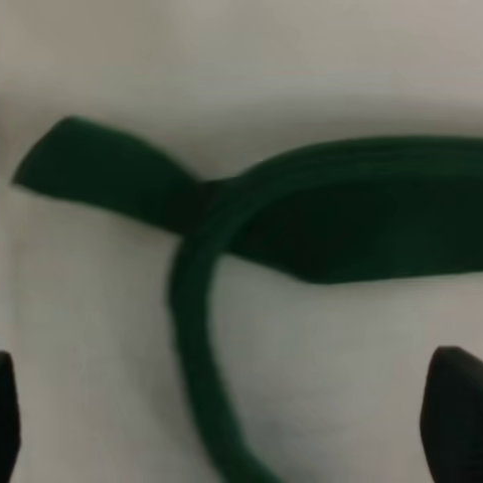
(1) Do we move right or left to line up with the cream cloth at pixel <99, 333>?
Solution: From what I can see, left.
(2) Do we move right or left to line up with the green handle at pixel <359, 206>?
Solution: From what I can see, right.
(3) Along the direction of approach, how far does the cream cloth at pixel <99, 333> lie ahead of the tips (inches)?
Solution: Roughly 4.8 in ahead of the tips.
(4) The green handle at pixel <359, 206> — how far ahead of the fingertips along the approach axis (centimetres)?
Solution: 12.5 cm in the pointing direction.
